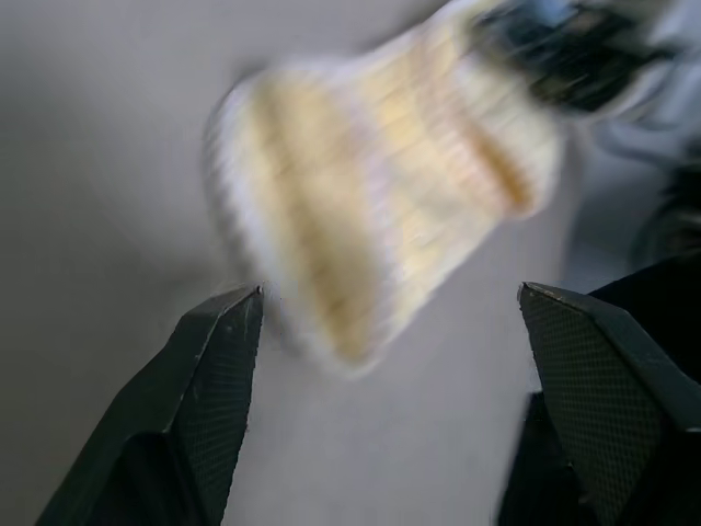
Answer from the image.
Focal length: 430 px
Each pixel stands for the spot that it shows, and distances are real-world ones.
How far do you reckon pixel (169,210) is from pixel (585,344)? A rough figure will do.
114mm
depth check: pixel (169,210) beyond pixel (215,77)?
no
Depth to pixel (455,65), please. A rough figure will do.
235mm
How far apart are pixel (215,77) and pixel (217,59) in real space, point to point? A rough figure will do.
8mm
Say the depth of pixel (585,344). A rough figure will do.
75mm
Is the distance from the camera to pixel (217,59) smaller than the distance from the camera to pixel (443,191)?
yes
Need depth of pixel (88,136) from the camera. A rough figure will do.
119mm
